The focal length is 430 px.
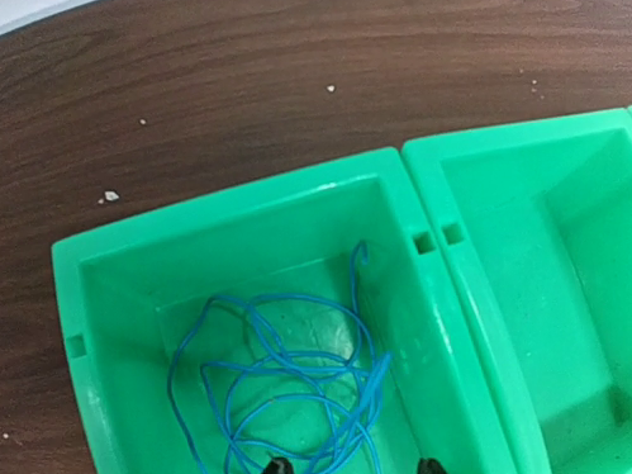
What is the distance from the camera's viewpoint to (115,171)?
0.22m

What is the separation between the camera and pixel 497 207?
21.3cm

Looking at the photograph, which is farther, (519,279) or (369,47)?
(369,47)

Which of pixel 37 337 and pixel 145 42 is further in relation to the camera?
pixel 145 42

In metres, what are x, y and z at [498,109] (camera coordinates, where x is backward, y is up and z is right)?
(-0.245, 0.082, 0.114)

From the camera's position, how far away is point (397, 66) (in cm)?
25.1

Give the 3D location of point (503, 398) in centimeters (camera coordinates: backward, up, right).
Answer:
(-11.1, -4.8, 5.5)

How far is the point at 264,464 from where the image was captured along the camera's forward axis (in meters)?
0.17

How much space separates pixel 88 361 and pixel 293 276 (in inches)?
4.21

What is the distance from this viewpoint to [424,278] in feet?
0.41

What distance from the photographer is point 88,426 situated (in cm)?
10.5

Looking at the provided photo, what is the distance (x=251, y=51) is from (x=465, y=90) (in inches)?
5.39

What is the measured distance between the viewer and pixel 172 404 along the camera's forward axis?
0.17 m

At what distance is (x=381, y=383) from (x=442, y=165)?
0.10 metres

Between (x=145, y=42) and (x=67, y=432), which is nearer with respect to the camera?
(x=67, y=432)

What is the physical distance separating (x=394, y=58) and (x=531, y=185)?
4.76 inches

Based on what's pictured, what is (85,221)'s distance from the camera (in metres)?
0.21
